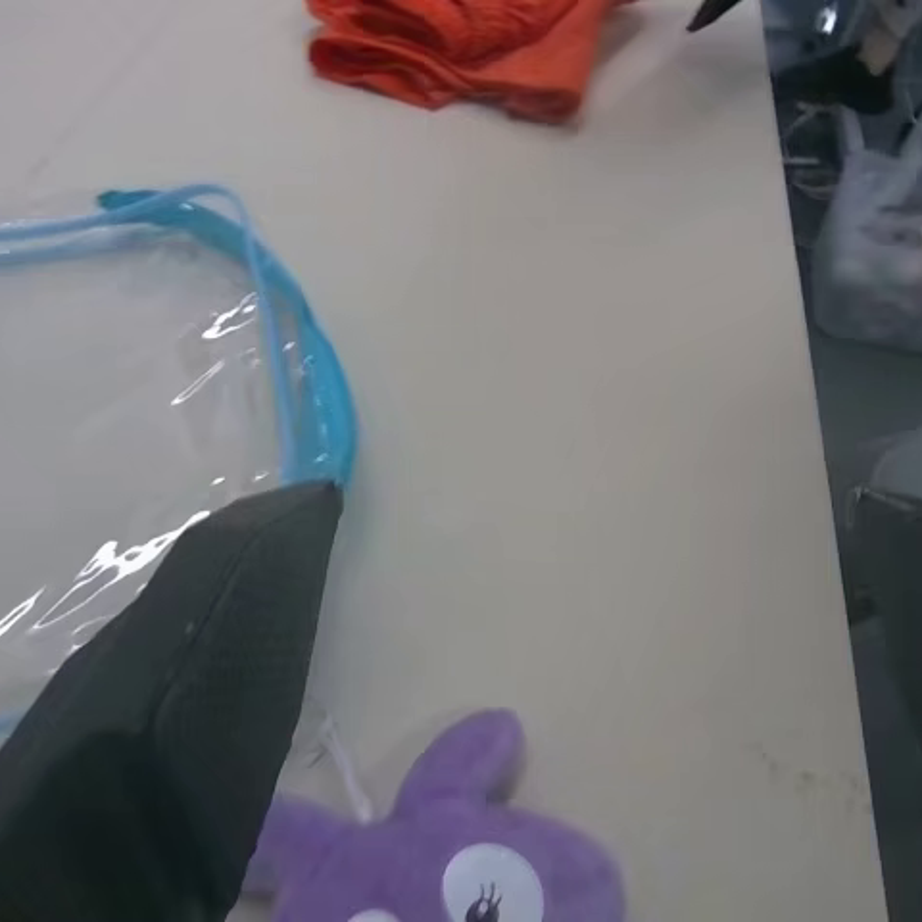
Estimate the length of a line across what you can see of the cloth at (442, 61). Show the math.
Physical span ≈ 17.1 cm
Opposite edges: (312, 61), (592, 61)
Span in pixels = 592 - 312 = 280 px
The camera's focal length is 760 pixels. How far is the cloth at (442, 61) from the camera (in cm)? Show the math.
Depth = focal length * physical span / span in pixels = 760 * 17.1 / 280 = 46.4 cm
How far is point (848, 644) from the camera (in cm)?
25.9
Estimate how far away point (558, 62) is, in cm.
45.1
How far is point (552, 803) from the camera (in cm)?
21.9
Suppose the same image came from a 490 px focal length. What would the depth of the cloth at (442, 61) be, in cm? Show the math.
Depth = focal length * physical span / span in pixels = 490 * 17.1 / 280 = 29.9 cm
